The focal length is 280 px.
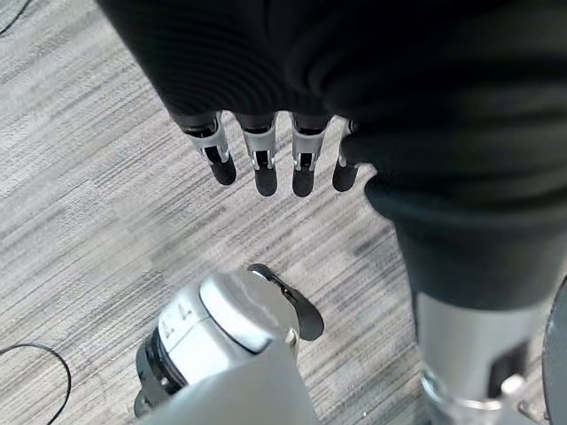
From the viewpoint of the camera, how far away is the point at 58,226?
0.49 m

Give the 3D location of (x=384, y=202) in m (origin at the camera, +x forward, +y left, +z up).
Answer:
(0.070, -0.024, 0.007)

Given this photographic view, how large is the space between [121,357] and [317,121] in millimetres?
553

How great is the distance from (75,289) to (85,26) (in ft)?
1.59

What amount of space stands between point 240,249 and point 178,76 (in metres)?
0.44

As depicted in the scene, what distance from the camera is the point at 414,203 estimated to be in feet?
0.22

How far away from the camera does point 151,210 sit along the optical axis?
1.643 feet

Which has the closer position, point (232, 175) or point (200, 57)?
point (200, 57)

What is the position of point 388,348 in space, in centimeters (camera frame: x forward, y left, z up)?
(50.7, -18.1, -21.9)

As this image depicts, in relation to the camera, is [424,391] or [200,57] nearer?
[200,57]

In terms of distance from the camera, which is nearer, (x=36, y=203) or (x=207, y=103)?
(x=207, y=103)

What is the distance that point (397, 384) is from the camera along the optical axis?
0.51m

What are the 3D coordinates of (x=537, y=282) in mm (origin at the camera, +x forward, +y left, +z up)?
(92, -83, -18)

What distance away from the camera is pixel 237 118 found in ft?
0.35

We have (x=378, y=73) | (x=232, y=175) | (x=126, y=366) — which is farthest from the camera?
(x=126, y=366)

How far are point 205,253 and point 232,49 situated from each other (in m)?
0.47

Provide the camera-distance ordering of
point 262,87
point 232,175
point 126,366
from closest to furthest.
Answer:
point 262,87, point 232,175, point 126,366

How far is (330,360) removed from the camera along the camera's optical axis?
19.61 inches

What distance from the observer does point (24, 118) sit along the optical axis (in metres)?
0.50

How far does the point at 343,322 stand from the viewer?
50.4 cm

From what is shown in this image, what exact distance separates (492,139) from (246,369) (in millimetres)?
176

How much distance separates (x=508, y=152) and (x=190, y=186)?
50.1 centimetres

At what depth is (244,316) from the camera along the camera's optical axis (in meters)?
0.20
